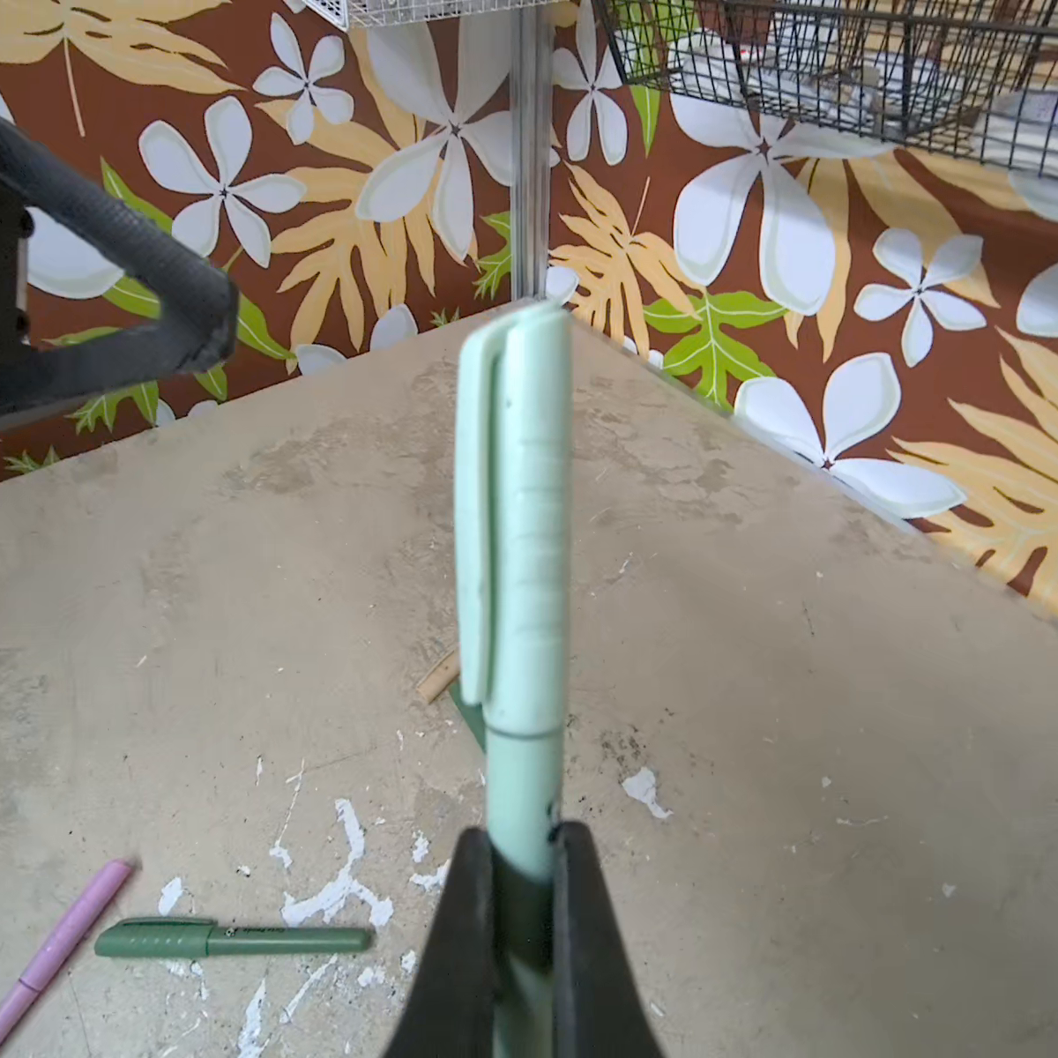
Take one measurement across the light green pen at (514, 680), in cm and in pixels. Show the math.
Physical size: about 1.5 cm
Edge pixels: (460, 680), (566, 681)
Apparent size = sqrt((566 - 460)^2 + (681 - 680)^2) = 106 px
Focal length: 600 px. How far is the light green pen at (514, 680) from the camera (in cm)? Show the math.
Distance from the camera = focal length * physical size / apparent size = 600 * 1.5 / 106 = 8.5 cm
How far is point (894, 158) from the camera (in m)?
0.443
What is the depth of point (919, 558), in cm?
48.2
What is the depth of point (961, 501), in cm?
49.6
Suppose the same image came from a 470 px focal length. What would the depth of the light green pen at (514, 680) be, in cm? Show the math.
Distance from the camera = focal length * physical size / apparent size = 470 * 1.5 / 106 = 6.7 cm
